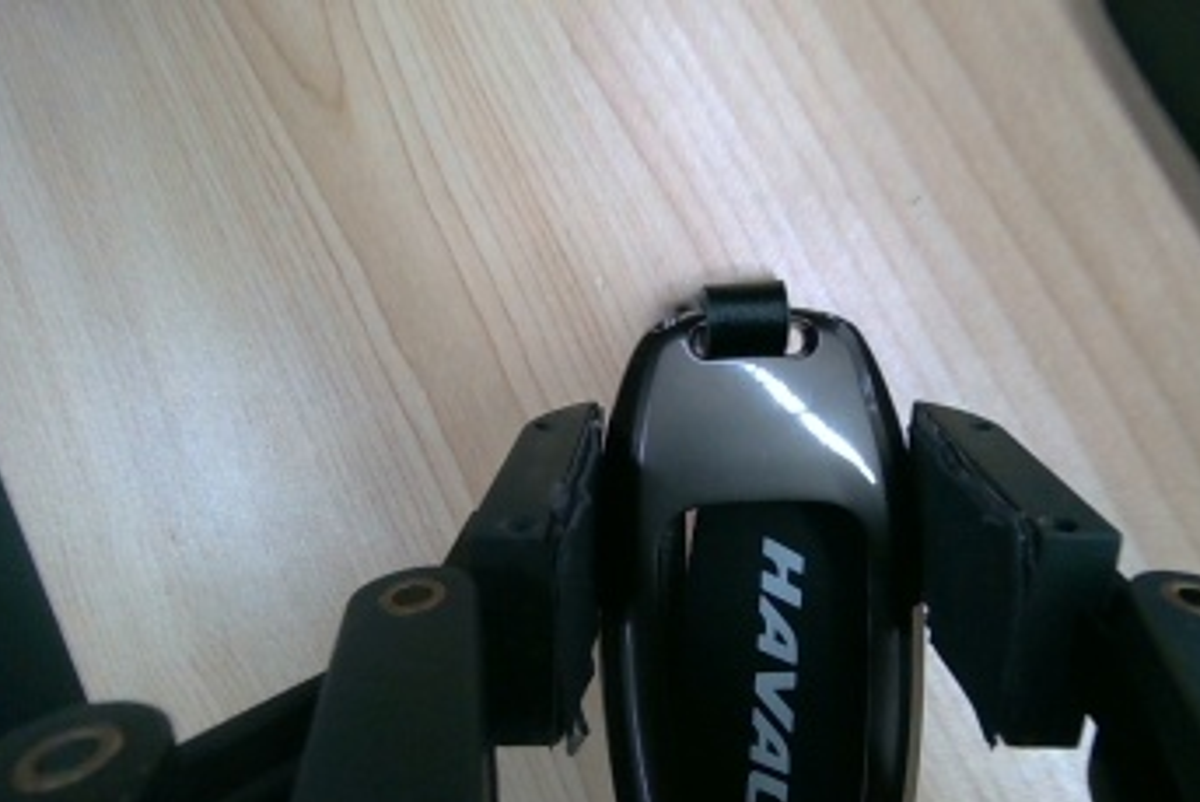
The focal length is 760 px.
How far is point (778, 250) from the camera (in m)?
0.17
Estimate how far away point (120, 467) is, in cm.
16.3
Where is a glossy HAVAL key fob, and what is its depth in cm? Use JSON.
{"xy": [757, 572], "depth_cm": 8.8}
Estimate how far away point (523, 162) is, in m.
0.17
